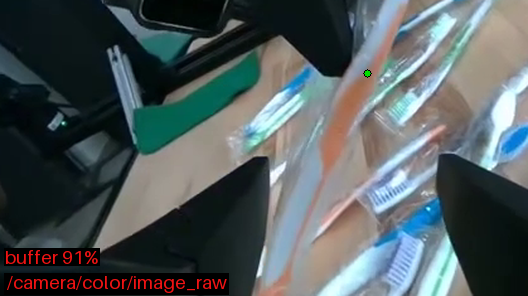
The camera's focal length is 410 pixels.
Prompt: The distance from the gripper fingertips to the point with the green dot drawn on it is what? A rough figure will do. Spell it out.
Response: one inch

